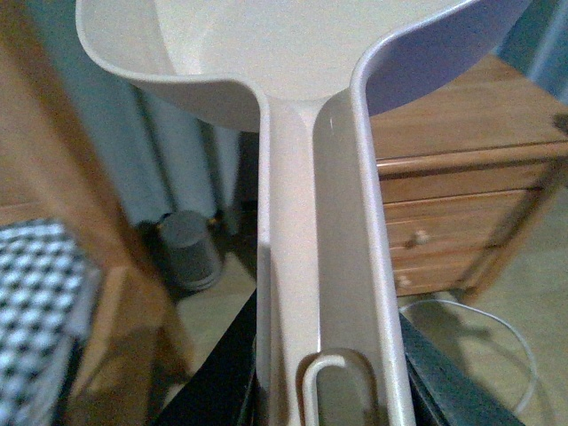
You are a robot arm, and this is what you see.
Question: Which is nearer to us in this shot, the point at <473, 272> or the black-and-white checked cloth @ <35, 294>?
Answer: the black-and-white checked cloth @ <35, 294>

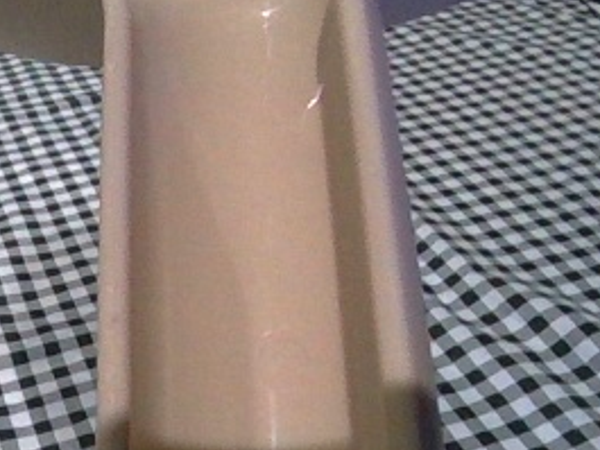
Question: Which is nearer to us in this shot, the point at <3, 98> or the beige dustpan @ <266, 414>?
Answer: the beige dustpan @ <266, 414>

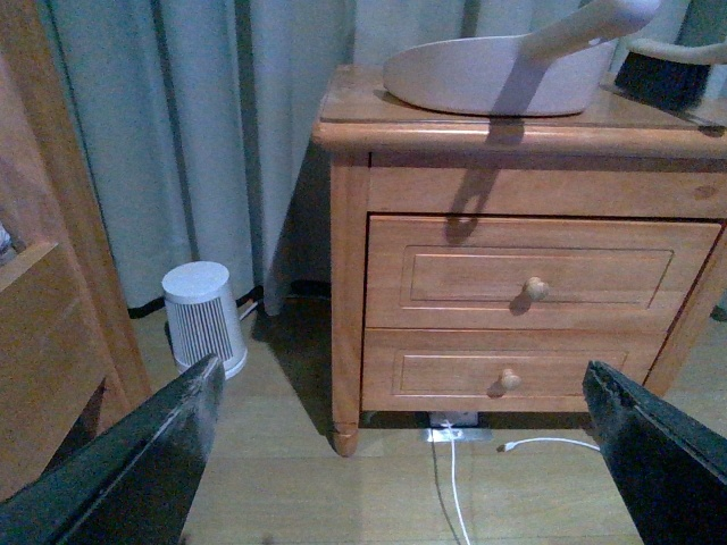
Question: Which is nearer to us in this shot, the small white ribbed appliance @ <206, 319> or the point at <255, 206>?
Answer: the small white ribbed appliance @ <206, 319>

